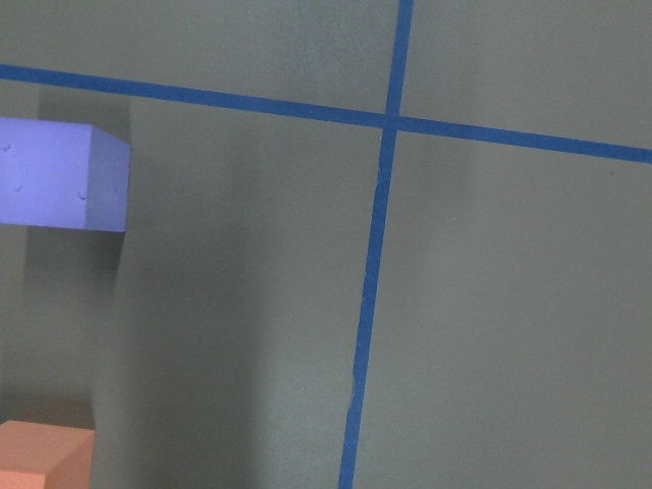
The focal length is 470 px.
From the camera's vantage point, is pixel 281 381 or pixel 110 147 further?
pixel 281 381

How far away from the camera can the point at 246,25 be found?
0.330 meters

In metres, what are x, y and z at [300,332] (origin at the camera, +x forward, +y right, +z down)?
(0.333, -0.019, 0.064)

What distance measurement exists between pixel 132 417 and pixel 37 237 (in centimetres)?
14.1

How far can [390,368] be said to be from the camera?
1.103 feet

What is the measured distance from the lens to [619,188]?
34.2 cm

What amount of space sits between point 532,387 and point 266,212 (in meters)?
0.230

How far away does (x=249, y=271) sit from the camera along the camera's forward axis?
1.087 ft

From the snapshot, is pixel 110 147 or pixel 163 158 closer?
pixel 110 147

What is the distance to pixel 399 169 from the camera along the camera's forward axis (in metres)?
0.335

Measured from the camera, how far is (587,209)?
1.119 feet

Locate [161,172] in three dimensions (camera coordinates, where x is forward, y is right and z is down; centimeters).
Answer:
(32.8, -11.5, -4.9)

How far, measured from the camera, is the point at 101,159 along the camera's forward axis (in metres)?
0.283

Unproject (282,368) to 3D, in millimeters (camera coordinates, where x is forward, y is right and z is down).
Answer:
(333, -31, 89)

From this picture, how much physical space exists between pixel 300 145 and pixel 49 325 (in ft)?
0.704

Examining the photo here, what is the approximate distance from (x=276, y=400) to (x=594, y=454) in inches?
9.29

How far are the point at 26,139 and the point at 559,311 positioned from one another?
0.364 m

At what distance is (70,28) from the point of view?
12.79 inches

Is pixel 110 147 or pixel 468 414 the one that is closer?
pixel 110 147

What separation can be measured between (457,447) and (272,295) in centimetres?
17.3

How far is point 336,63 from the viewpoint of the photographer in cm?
33.3
